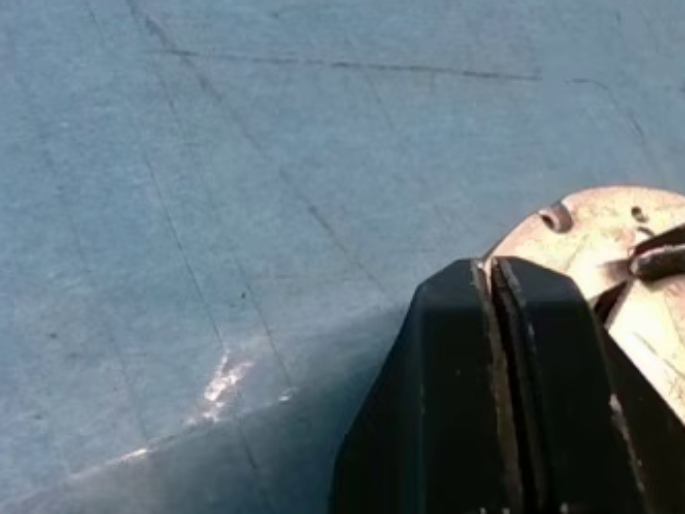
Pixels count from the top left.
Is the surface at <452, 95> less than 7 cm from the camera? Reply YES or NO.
NO
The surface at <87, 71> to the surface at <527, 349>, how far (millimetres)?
112 mm
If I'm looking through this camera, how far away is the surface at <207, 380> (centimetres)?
13.5 cm
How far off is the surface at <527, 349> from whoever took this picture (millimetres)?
75 mm
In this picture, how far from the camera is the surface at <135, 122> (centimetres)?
15.3 cm
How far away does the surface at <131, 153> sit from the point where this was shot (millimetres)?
149 mm
